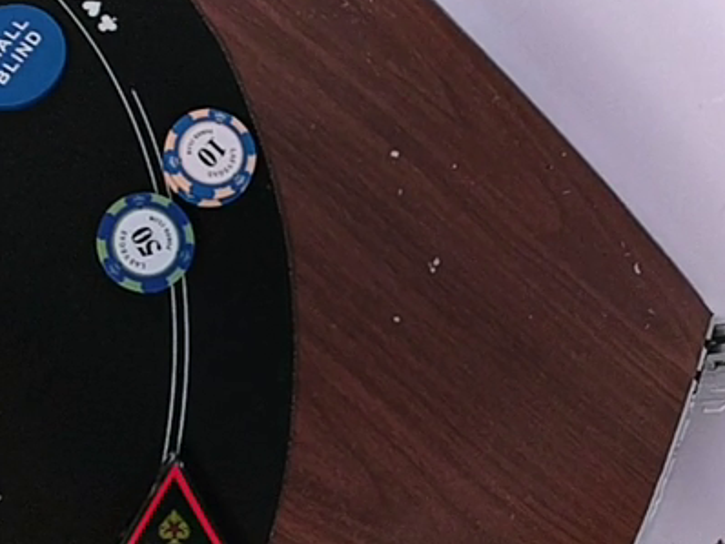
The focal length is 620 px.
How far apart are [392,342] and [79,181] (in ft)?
0.515

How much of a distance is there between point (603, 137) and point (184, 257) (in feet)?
0.865

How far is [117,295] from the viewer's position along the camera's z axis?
0.765 ft

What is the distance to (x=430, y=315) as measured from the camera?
300mm

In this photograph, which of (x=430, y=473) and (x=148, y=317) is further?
(x=430, y=473)

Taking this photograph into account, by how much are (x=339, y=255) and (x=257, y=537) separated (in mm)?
130

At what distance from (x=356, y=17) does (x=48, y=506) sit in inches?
10.75

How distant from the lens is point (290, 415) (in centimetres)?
25.7

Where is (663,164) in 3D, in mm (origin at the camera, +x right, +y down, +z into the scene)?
(188, -68, 352)

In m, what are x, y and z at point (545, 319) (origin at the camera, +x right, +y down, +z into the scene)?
(0.102, 0.027, 0.334)

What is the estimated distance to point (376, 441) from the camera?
0.276m

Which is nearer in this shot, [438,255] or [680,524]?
[438,255]

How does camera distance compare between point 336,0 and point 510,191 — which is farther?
point 510,191

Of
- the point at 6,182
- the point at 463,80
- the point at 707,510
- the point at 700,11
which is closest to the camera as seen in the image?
the point at 6,182

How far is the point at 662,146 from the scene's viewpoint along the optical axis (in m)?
0.341

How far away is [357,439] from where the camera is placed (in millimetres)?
272

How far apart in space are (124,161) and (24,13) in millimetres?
82

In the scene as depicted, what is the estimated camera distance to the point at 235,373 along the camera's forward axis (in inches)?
9.85

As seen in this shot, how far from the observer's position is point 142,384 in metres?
0.232

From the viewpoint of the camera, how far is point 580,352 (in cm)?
34.2

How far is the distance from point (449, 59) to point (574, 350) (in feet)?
0.599

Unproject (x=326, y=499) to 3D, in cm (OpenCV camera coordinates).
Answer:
(-1.7, 10.0, 26.0)

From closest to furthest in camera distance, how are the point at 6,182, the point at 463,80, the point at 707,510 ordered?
the point at 6,182 < the point at 463,80 < the point at 707,510
